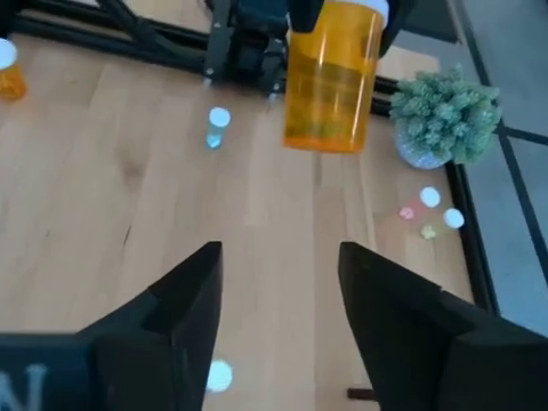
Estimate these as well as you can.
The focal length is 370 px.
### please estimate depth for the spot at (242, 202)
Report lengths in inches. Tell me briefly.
Roughly 19.7 in.

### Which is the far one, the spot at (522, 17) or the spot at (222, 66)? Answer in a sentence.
The spot at (522, 17) sits farther back.

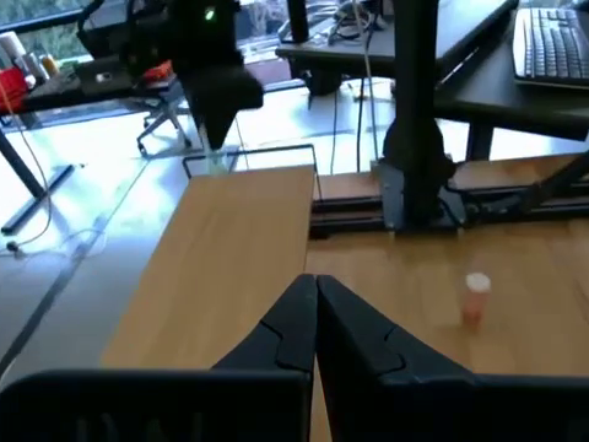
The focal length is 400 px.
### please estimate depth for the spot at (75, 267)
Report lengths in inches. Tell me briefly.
Roughly 86.8 in.

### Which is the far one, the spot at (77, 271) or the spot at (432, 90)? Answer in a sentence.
The spot at (77, 271) sits farther back.

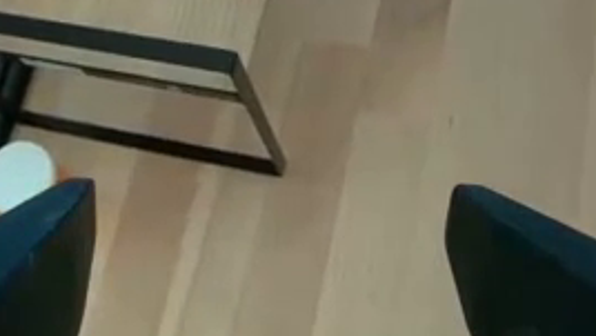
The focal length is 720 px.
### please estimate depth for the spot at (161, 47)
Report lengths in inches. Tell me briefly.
Roughly 12.5 in.

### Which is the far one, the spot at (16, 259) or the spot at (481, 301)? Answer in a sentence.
The spot at (481, 301) sits farther back.

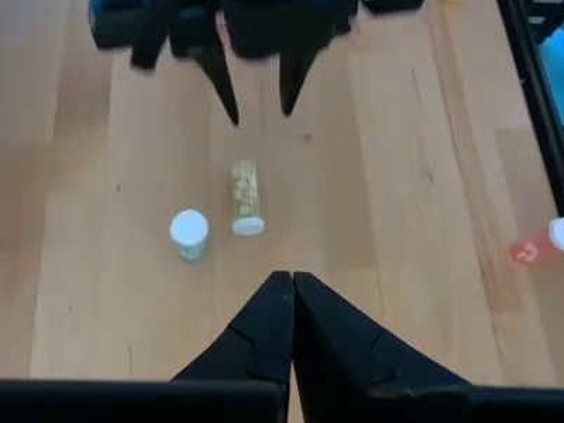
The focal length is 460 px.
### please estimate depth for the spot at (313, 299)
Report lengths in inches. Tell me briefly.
Roughly 3.4 in.

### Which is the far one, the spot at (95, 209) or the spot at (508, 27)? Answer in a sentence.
The spot at (508, 27) sits farther back.

